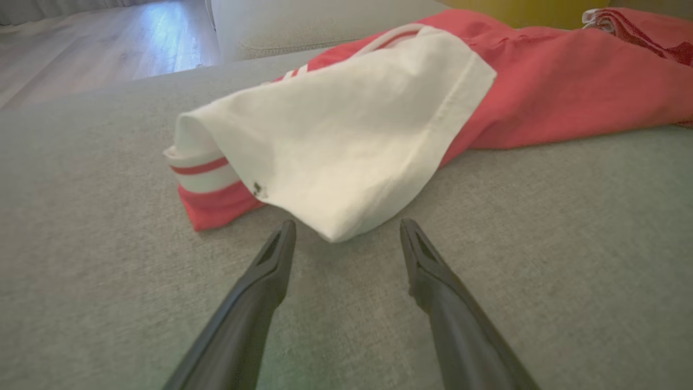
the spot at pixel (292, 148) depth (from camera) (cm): 12
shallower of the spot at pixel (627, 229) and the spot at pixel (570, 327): spot at pixel (570, 327)
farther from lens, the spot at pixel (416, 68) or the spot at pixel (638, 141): spot at pixel (638, 141)
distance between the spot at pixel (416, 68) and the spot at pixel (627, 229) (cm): 13
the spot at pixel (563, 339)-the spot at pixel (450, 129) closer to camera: spot at pixel (563, 339)
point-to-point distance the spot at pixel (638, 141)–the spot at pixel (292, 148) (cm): 23
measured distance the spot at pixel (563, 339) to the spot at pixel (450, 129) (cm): 10
